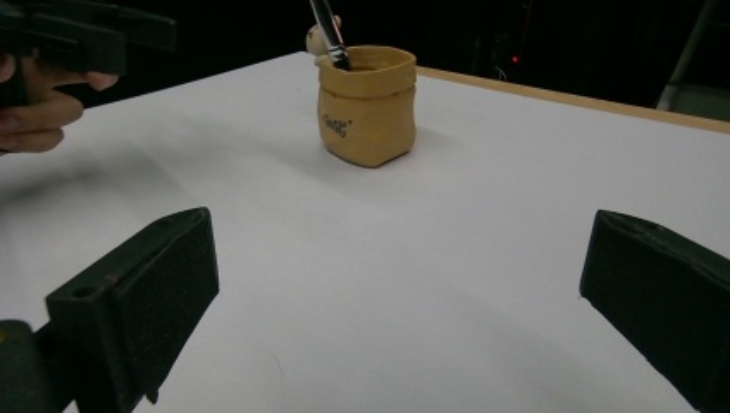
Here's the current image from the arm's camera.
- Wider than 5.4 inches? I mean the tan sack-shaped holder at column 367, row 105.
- no
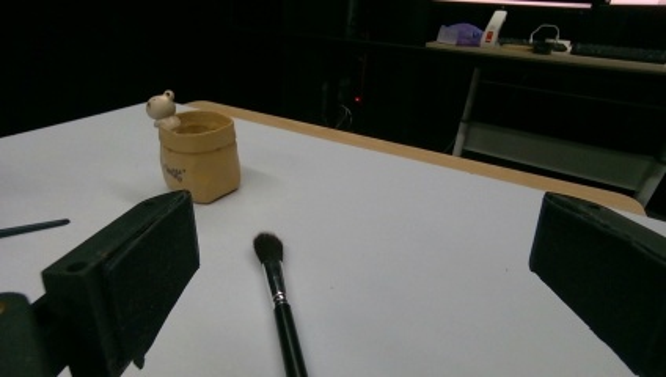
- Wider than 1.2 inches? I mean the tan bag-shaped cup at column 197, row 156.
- yes
